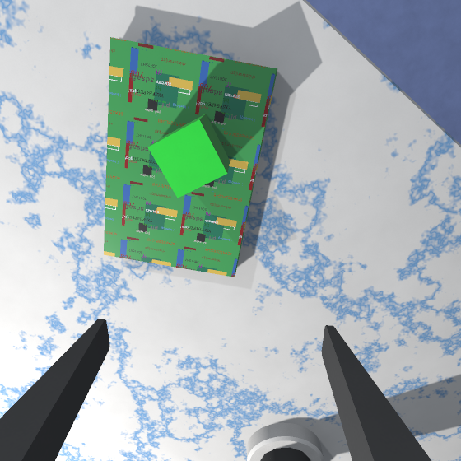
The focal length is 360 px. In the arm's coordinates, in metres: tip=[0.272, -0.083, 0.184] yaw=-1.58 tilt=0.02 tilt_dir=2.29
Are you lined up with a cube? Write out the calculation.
Cube: pixel (191, 156)
Going straight down, the gripper lands at: (229, 219)
Offset right in the image ≈ -0.025 m
Offset up in the image ≈ 0.061 m
Image right, in the arm's axes = (cos(yaw), sin(yaw)) = (cos(-1.58), sin(-1.58)) = (-0.009, -1.000)
Image up, in the arm's axes = (-sin(yaw), cos(yaw)) = (1.000, -0.009)
Move = offset right × image right + offset up × image up = -0.025 × (-0.009, -1.000) + 0.061 × (1.000, -0.009) = (0.061, 0.024) m
Target = tip + move = (0.272, -0.083) + (0.061, 0.024) = (0.333, -0.059) m
Distance to move = √(0.061² + 0.024²) = 0.066 m
Lined up (within 0.02 m)? 0.066 ≥ 0.02, so no
